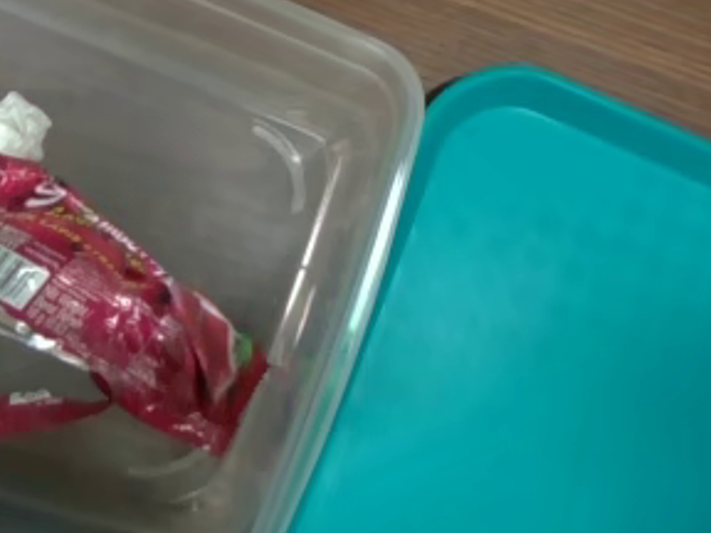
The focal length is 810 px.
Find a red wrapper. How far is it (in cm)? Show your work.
Location: (45, 257)
Edges: (71, 361), (143, 252)
Size in pixels = √((143 − 71)² + (361 − 252)²) = 131 px
Physical size ≈ 4.2 cm
Depth = focal length × physical size / size in pixels = 810 × 4.2 / 131 = 26.0 cm
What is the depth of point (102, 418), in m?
0.31
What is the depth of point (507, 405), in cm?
34.3
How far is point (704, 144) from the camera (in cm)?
34.8
